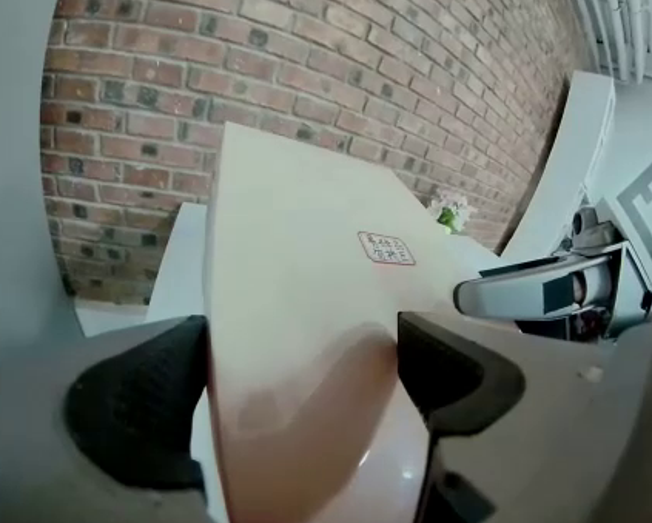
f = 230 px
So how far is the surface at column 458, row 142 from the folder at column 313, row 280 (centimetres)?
about 89.2 cm

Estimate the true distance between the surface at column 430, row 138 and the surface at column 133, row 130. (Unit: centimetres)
about 82.9 cm

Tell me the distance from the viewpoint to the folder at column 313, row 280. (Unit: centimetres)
about 11.0 cm

